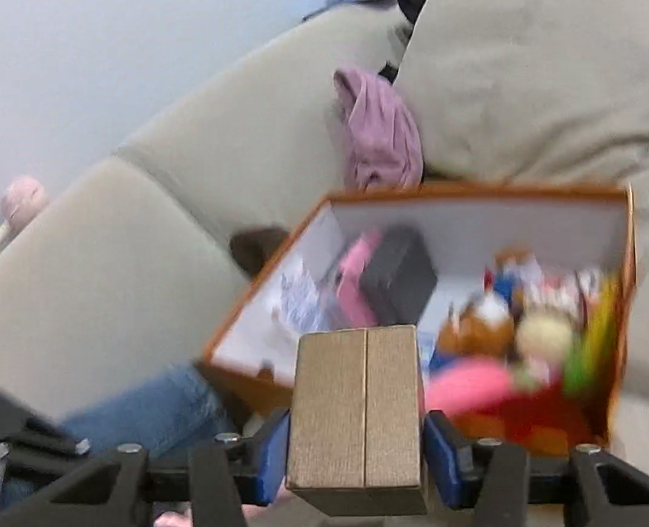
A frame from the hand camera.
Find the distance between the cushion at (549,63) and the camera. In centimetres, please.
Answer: 47.8 cm
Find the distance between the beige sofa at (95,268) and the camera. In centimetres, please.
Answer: 50.3 cm
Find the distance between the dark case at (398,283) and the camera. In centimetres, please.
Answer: 40.2 cm
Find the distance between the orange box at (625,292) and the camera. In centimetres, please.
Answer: 22.0 cm
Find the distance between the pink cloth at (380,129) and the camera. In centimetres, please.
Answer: 58.9 cm
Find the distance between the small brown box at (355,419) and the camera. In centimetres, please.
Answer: 11.7 cm
